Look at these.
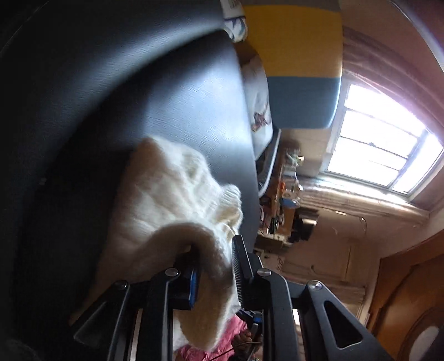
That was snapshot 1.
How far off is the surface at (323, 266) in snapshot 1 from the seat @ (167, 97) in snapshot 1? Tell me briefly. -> I get 3.33 meters.
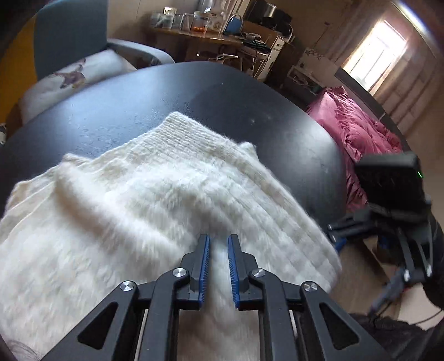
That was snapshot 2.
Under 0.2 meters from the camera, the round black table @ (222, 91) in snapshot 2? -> No.
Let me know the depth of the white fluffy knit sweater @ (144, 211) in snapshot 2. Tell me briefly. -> The depth is 0.13 meters.
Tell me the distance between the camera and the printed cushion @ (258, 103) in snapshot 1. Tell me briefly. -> Approximately 0.62 meters.
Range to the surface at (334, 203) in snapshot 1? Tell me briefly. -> Roughly 1.52 meters.
